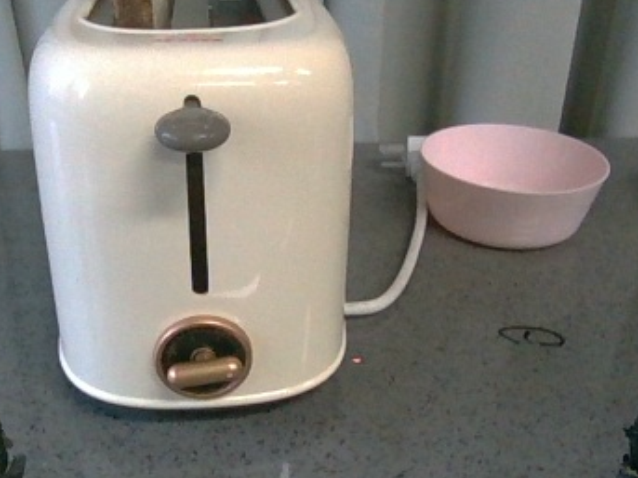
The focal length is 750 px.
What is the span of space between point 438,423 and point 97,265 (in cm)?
16.3

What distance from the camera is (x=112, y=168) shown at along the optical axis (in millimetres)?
254

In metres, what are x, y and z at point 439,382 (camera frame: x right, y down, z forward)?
(0.056, 0.068, 0.355)

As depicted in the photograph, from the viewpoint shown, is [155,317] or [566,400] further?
[566,400]

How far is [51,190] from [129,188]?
0.109ft

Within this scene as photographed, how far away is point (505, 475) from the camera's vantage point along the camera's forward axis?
0.305 metres

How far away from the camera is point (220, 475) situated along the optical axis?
0.293 meters

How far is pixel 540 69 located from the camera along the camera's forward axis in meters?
0.629

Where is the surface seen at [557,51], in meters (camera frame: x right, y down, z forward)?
(0.189, -0.150, 0.623)

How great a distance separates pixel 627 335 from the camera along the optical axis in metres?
0.401

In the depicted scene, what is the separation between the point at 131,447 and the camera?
30.3cm

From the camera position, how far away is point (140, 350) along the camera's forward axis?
286 millimetres

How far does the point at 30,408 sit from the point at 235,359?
10.8 cm

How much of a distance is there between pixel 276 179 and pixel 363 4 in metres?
0.351

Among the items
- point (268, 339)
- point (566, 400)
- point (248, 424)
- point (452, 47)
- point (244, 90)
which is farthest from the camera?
point (452, 47)

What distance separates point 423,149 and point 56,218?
0.281m

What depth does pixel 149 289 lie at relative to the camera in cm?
27.4

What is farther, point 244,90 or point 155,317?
point 155,317

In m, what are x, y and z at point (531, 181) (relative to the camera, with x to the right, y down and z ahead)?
(0.147, -0.040, 0.541)

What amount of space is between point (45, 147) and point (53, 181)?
0.041ft

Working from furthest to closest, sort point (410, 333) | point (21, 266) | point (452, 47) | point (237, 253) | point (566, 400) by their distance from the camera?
point (452, 47) > point (21, 266) > point (410, 333) > point (566, 400) > point (237, 253)

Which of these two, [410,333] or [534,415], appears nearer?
[534,415]

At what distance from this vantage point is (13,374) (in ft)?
1.117
